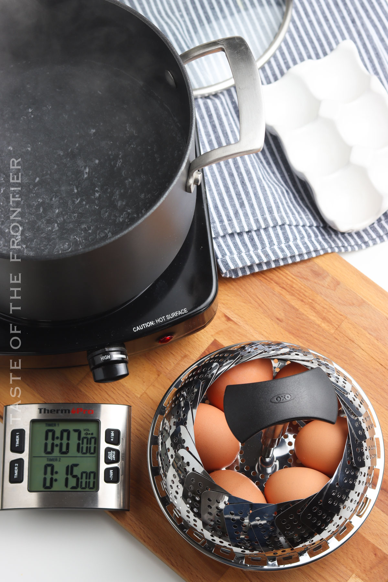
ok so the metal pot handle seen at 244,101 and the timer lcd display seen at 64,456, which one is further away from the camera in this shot the timer lcd display
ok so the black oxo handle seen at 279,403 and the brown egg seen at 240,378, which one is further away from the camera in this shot the brown egg
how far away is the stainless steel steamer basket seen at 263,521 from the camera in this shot 47.1 cm
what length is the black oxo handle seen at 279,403 7.0 cm
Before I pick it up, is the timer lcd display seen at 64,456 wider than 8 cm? no
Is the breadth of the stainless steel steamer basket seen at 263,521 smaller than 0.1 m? no
